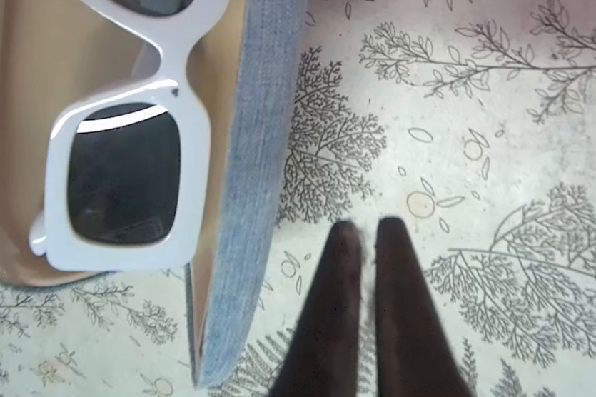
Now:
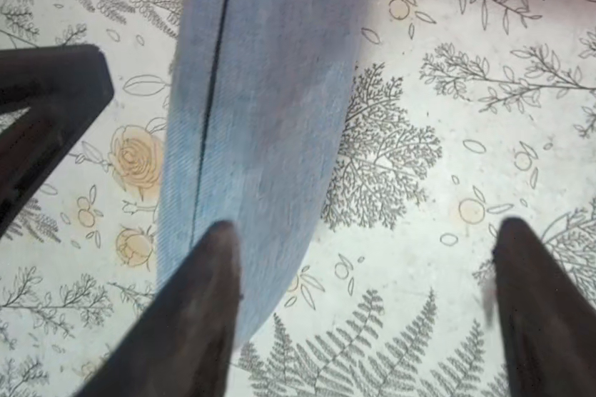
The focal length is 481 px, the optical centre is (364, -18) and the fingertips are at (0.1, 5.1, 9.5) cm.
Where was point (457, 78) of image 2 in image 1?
[399, 60]
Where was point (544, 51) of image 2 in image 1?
[491, 28]
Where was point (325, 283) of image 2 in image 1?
[272, 281]
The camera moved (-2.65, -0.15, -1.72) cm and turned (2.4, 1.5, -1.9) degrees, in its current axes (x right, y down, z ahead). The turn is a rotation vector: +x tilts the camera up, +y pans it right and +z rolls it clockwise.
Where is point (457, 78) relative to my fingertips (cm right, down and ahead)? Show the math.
Match in image 1: (399, 60)
Lens distortion: small
Corrected for the turn = (399, 60) rotated by (-2.4, -1.5, 1.9) degrees = (384, 82)
Disparity in x = 384 - 457 = -73 px
Pixels from centre = 384 - 364 = 20 px
Depth = (focal length * move right - pixels from centre * move ahead) / disparity = (481 * (-2.65) - 20 * (-1.72)) / (-73) = (-1274.65 - (-34.4)) / (-73) = -1240.25 / (-73) = 17.0 cm
Right of the camera ~ 3.3 cm
Down from the camera ~ 3.2 cm
From the fingertips = (right, down, depth) - fingertips = (3.3, 3.2, 17.0) - (0.1, 5.1, 9.5) = (3.2, -1.9, 7.5) cm
Between the fingers? no
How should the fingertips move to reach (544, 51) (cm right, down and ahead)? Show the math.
Match in image 1: (491, 28)
Lens distortion: small
Corrected for the turn = (491, 28) rotated by (-2.4, -1.5, 1.9) degrees = (476, 52)
Disparity in x = 476 - 544 = -68 px
Pixels from centre = 476 - 364 = 112 px
Depth = (focal length * move right - pixels from centre * move ahead) / disparity = (481 * (-2.65) - 112 * (-1.72)) / (-68) = (-1274.65 - (-192.64)) / (-68) = -1082.01 / (-68) = 15.9 cm
Right of the camera ~ 6.0 cm
Down from the camera ~ 2.1 cm
From the fingertips = (right, down, depth) - fingertips = (6.0, 2.1, 15.9) - (0.1, 5.1, 9.5) = (5.9, -3.0, 6.4) cm
Between the fingers? no
